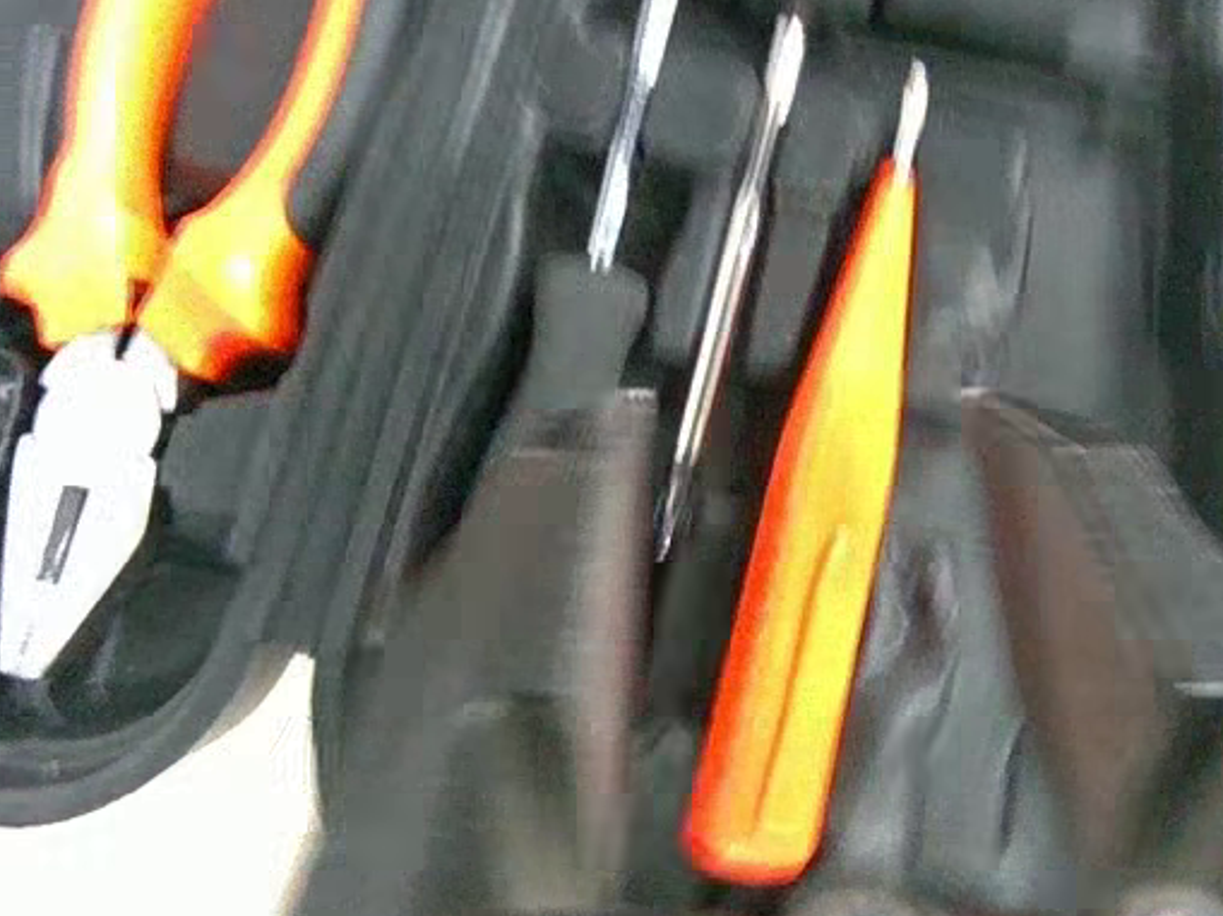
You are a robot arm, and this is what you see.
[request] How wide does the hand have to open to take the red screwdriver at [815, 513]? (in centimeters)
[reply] 1.8
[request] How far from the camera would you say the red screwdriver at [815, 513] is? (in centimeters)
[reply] 13.7
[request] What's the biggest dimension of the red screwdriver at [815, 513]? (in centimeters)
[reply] 11.0
